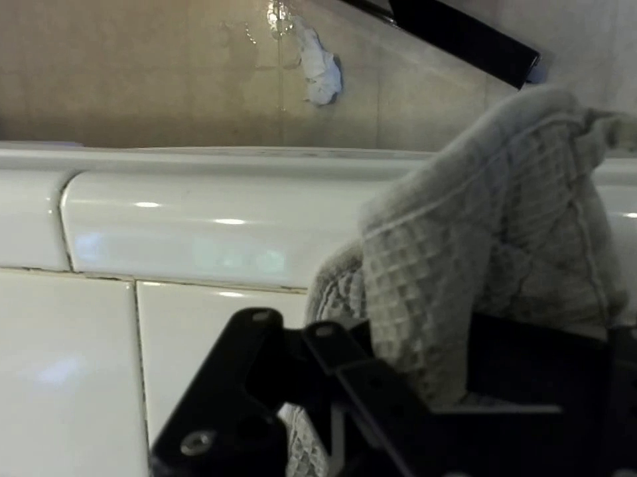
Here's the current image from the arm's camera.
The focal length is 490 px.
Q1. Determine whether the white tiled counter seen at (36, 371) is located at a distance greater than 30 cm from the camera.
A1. nope

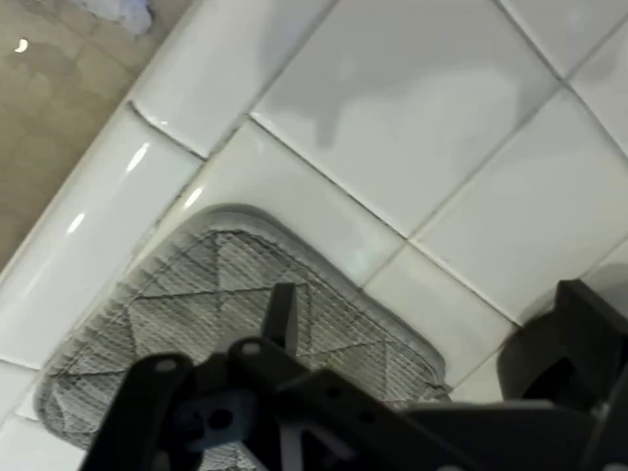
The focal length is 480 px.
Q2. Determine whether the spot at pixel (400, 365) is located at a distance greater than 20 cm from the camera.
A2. yep

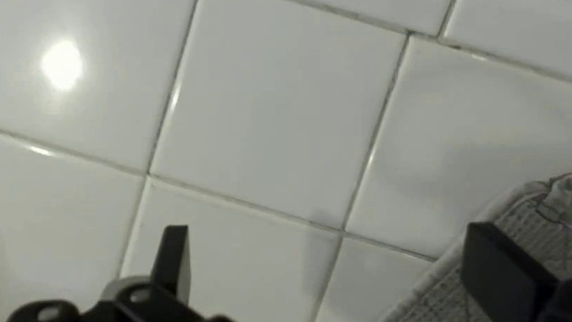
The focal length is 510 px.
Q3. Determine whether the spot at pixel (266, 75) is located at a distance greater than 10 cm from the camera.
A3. yep

